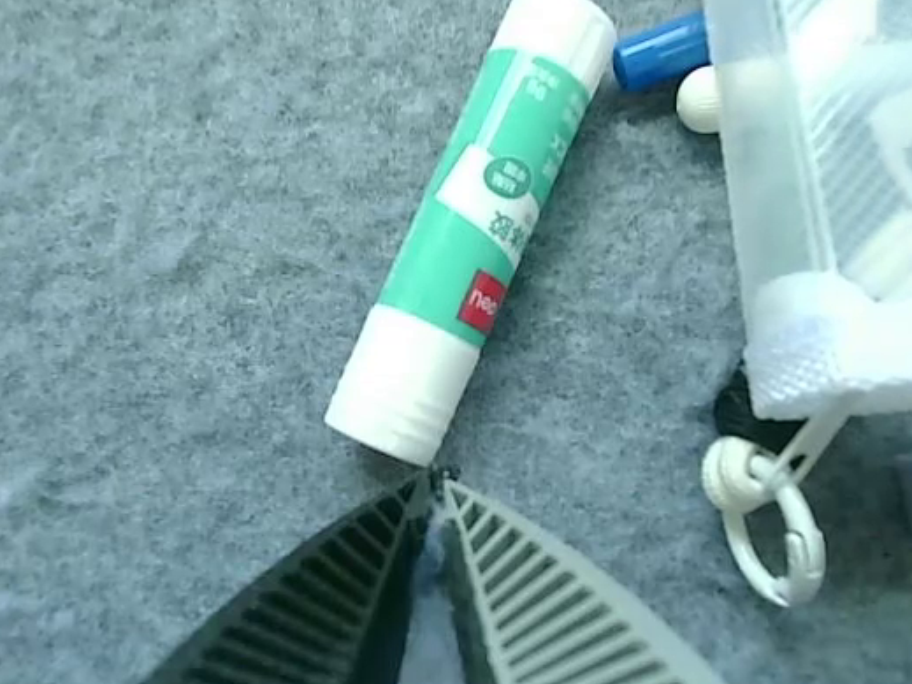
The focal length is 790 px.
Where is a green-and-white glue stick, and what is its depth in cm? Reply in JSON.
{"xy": [477, 215], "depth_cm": 12.5}
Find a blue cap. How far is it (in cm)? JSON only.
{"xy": [661, 48], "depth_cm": 13.6}
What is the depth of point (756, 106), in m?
0.116
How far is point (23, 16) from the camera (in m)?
0.166
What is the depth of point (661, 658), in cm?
8.5
